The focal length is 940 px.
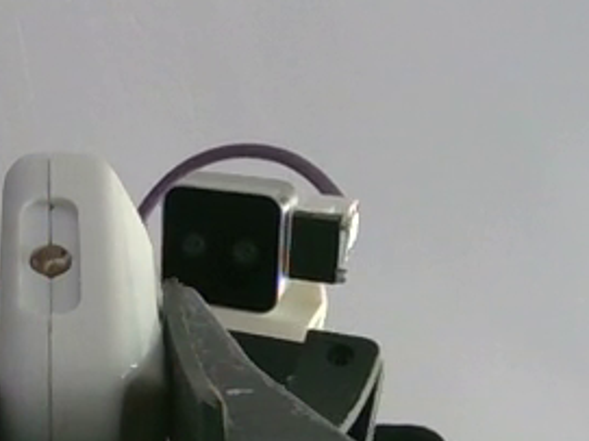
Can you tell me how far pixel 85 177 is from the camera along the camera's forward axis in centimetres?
12.0

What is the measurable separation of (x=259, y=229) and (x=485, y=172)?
0.631 metres

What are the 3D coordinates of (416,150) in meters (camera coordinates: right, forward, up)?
(0.108, 0.907, 0.065)

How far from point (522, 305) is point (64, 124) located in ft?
1.481

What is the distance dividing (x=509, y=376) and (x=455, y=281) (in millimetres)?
98

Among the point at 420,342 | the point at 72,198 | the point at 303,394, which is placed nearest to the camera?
the point at 72,198

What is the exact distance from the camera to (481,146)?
3.013ft

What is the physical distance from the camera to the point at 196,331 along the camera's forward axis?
0.123 m

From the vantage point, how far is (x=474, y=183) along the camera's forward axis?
91.4 cm

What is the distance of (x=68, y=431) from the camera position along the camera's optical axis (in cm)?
10.1

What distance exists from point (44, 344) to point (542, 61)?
88.5cm

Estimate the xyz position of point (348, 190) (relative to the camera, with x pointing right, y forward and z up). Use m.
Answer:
(0.046, 0.892, 0.029)

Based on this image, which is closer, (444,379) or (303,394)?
(303,394)

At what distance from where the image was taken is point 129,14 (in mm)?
866

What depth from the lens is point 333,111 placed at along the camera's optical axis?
89.5 centimetres

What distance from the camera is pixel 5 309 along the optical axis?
0.106 metres

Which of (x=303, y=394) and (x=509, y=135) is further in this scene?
(x=509, y=135)

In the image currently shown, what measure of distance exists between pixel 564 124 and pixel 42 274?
2.871 feet

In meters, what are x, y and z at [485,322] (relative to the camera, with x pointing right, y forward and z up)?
(0.167, 0.907, -0.092)

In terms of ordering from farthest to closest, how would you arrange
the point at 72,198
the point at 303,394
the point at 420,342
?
the point at 420,342 → the point at 303,394 → the point at 72,198

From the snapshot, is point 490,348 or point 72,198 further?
point 490,348

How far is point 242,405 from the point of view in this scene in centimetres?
9.8

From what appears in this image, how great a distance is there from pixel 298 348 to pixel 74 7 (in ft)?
2.157
